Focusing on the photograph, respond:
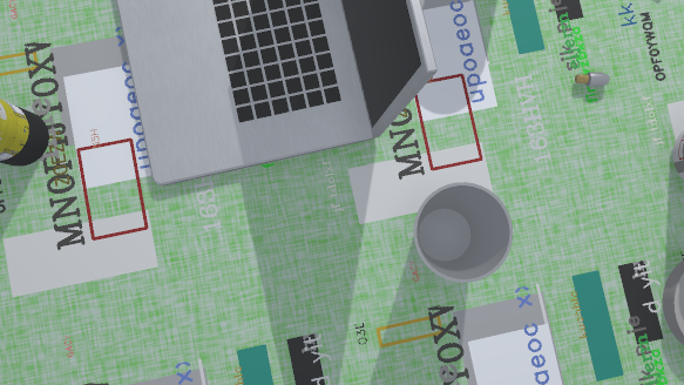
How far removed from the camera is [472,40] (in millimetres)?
658

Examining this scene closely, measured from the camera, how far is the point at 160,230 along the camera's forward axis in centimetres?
64.4

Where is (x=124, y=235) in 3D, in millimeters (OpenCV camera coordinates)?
(-228, 45, 645)

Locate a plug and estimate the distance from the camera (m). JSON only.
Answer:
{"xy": [593, 79], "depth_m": 0.636}

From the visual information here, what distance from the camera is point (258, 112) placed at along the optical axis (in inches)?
25.25

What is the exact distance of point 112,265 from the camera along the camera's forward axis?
64.2cm

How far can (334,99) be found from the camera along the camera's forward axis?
641 mm

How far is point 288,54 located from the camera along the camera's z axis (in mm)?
647

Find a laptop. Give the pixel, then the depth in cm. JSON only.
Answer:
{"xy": [263, 24], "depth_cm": 65.0}

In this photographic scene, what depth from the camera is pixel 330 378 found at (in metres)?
0.63

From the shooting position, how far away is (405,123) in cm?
65.1
